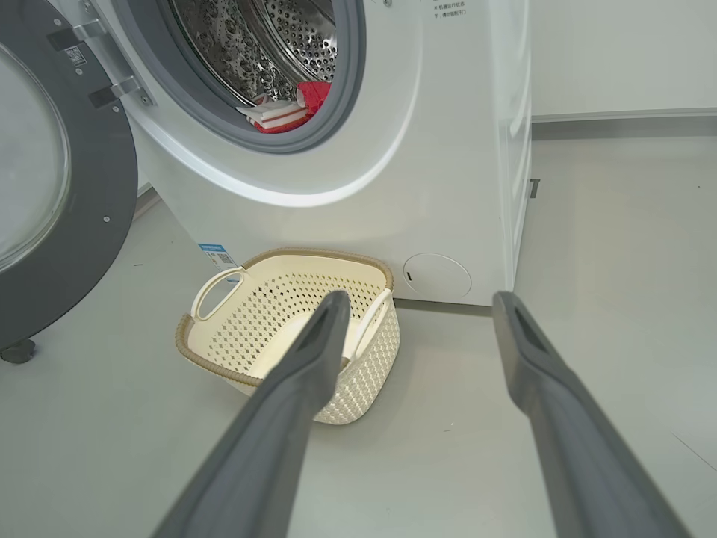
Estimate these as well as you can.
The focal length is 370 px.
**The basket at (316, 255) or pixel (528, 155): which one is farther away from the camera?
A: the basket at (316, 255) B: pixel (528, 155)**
B

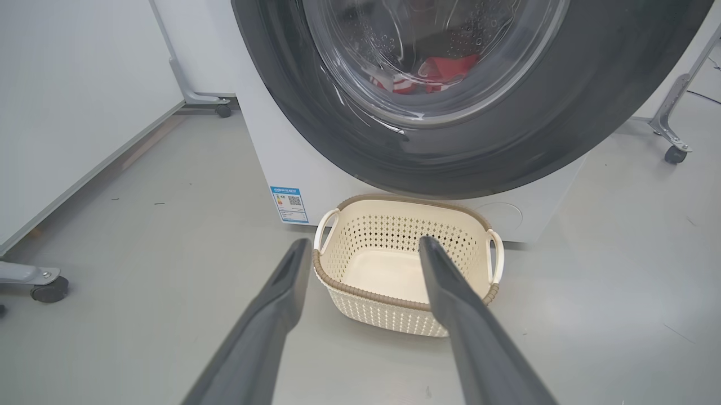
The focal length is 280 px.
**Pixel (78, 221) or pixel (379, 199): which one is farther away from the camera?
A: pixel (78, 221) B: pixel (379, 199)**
A

